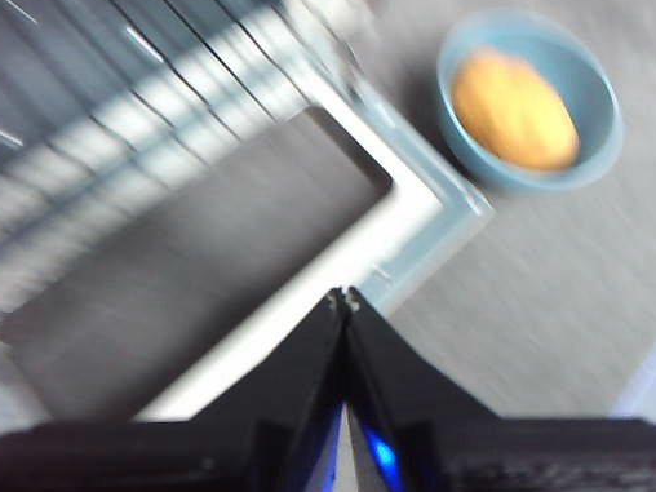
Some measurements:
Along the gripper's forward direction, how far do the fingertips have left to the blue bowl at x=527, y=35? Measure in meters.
approx. 0.318 m
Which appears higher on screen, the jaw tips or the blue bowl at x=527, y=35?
the blue bowl at x=527, y=35
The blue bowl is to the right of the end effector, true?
yes
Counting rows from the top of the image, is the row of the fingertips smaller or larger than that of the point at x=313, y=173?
larger
